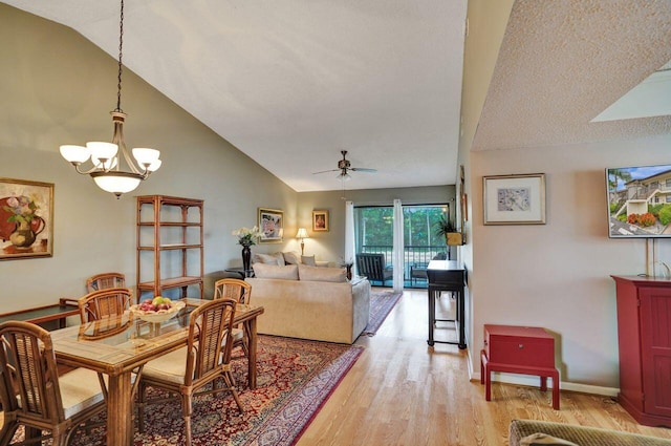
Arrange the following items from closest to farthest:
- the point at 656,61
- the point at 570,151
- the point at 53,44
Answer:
the point at 656,61, the point at 570,151, the point at 53,44

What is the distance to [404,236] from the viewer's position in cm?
799

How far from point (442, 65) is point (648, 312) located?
9.43 feet

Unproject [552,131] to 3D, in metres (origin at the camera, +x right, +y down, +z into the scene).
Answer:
(1.69, -0.71, 2.47)

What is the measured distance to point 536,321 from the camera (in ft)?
9.20

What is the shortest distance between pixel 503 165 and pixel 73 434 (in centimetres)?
386

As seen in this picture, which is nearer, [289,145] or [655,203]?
[655,203]

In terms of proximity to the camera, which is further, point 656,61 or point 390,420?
point 390,420

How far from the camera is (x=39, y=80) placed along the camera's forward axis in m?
3.27

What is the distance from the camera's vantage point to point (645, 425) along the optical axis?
223cm

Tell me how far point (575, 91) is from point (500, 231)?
1373mm

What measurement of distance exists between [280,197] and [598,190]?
6.03 meters

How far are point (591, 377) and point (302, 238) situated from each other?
644 centimetres

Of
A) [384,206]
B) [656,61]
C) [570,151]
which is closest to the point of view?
[656,61]

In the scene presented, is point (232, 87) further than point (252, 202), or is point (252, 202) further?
point (252, 202)

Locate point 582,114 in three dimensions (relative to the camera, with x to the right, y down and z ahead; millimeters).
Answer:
(1671, -731, 2148)

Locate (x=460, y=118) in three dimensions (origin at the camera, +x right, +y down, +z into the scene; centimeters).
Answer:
(178, -149, 452)

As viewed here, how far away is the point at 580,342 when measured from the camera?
2715mm

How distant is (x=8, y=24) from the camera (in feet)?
9.94

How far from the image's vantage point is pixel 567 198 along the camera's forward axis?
276 cm

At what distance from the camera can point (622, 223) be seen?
2.59 metres

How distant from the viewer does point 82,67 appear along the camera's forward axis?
3.63 meters

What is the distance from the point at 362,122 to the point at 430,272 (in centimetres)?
246
